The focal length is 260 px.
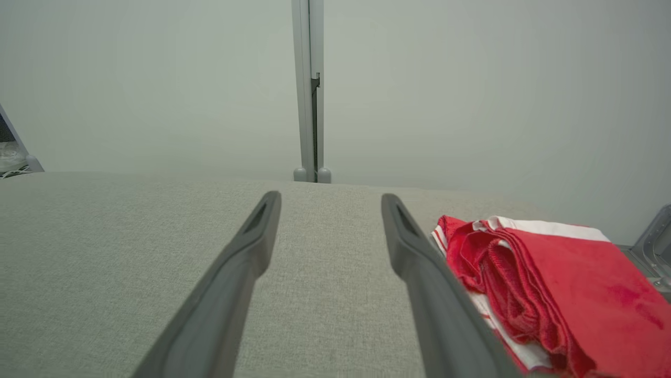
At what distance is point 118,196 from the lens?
40.3cm

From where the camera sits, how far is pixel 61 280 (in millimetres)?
254

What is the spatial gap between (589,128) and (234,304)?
85.5 centimetres

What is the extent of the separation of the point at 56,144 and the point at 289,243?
103.6 cm

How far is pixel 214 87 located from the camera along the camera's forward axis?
0.66 m

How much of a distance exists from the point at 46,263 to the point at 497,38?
0.83 m

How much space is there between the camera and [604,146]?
2.006 ft

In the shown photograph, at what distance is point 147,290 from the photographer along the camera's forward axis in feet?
0.81

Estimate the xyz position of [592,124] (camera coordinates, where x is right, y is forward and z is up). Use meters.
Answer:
(0.624, 0.591, 0.145)

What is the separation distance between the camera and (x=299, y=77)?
62.5cm

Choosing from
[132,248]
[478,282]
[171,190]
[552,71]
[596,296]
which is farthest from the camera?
[552,71]

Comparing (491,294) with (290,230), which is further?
(290,230)

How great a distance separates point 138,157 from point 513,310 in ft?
3.24

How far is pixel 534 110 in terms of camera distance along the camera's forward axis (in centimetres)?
59.8

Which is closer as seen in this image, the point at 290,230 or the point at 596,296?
the point at 596,296

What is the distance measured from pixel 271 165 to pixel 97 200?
16.64 inches

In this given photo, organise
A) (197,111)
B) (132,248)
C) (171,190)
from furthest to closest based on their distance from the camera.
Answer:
1. (197,111)
2. (171,190)
3. (132,248)

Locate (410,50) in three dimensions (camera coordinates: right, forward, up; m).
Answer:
(0.173, 0.568, 0.301)

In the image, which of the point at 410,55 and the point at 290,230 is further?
the point at 410,55

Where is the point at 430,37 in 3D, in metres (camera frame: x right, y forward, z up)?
(0.212, 0.551, 0.321)

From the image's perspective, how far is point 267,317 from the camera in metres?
0.23

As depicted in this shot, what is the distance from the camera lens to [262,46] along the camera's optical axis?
23.46 inches

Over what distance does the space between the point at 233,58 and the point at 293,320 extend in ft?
2.01
